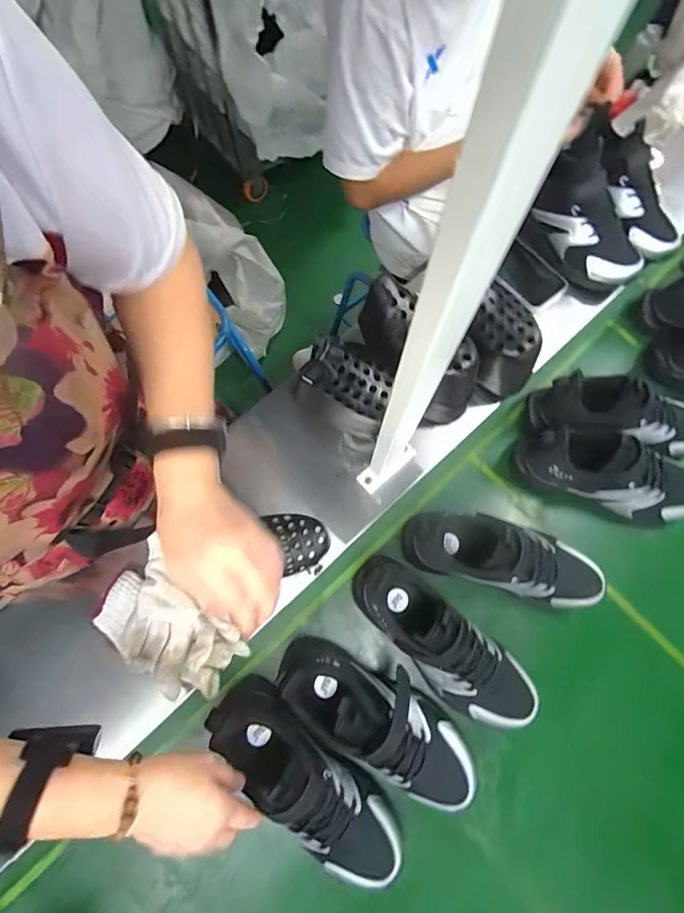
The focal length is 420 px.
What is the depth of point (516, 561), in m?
0.480
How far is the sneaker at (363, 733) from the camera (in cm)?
47.8
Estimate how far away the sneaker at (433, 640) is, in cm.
48.5
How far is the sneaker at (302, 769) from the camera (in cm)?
44.7
